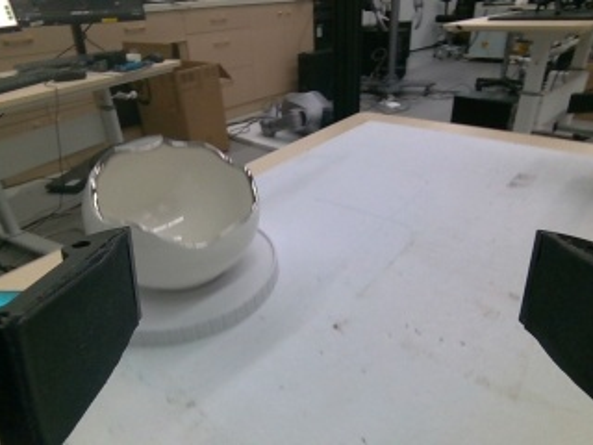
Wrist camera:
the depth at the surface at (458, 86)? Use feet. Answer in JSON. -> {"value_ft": 12.1}
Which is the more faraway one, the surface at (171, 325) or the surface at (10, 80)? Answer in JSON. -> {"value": "surface at (10, 80)"}
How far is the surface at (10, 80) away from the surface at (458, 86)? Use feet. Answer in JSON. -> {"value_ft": 11.5}
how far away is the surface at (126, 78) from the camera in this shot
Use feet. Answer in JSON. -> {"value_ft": 4.6}
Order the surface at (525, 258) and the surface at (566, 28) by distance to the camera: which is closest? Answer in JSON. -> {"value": "surface at (525, 258)"}
